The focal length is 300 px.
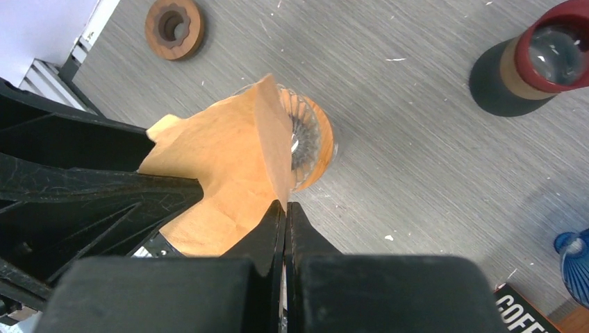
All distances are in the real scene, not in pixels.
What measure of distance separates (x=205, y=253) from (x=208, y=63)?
37.8 cm

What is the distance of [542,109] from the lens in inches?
14.08

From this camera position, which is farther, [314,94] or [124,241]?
[314,94]

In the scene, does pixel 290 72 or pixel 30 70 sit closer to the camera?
pixel 290 72

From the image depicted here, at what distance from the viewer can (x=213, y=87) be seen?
0.473 meters

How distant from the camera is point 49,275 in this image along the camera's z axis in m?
0.120

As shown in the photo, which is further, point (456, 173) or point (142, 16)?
point (142, 16)

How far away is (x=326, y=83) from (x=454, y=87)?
0.543ft

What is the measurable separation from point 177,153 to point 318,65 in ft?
1.055

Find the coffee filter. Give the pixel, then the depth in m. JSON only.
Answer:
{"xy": [222, 156], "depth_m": 0.164}

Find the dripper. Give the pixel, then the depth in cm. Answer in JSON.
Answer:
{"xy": [312, 143], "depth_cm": 28.8}

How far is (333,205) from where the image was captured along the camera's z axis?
0.433 metres

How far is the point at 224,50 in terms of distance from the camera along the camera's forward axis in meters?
0.465

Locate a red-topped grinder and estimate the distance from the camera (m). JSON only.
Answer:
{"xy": [549, 56], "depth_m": 0.274}

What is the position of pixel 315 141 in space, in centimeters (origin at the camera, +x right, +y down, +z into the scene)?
(2.4, -2.8, 28.7)

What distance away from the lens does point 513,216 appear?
1.222 ft

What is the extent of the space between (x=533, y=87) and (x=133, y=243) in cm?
34.5

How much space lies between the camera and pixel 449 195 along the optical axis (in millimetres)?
391

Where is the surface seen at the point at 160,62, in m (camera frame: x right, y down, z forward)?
(-0.216, -0.180, 0.497)

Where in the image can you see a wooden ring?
(174,25)

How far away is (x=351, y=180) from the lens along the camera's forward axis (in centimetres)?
42.4
